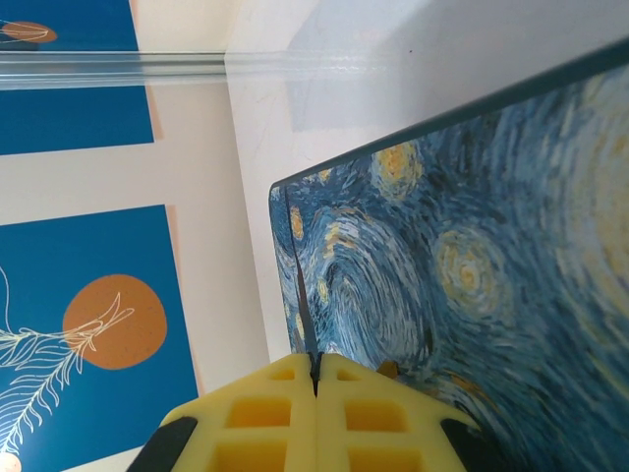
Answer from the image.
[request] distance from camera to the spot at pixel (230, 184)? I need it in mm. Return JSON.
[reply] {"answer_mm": 700}
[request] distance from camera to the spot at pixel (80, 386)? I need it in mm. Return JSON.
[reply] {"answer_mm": 634}
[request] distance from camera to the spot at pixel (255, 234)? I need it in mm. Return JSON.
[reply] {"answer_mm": 602}
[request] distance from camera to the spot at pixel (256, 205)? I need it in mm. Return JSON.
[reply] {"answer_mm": 561}
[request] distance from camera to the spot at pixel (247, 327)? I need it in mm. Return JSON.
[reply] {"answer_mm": 717}
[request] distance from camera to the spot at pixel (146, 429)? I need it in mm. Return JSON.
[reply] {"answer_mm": 670}
